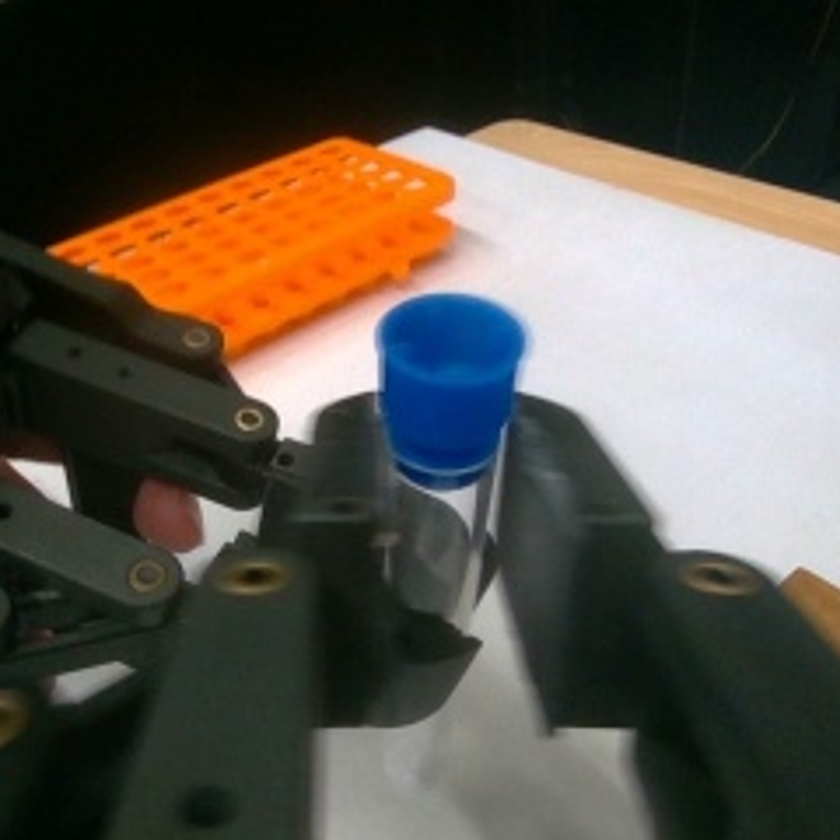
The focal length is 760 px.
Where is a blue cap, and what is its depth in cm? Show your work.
Pixel: (453, 341)
Edge pixels: (451, 295), (451, 484)
Span in pixels = 484 - 295 = 189 px
Physical span ≈ 2.0 cm
Distance = focal length · physical span / span in pixels = 760 · 2.0 / 189 = 8.0 cm
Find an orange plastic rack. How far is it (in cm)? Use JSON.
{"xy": [246, 253], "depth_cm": 39.8}
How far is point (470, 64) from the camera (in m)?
1.487
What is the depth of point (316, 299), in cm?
40.9
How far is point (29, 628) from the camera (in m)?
0.108
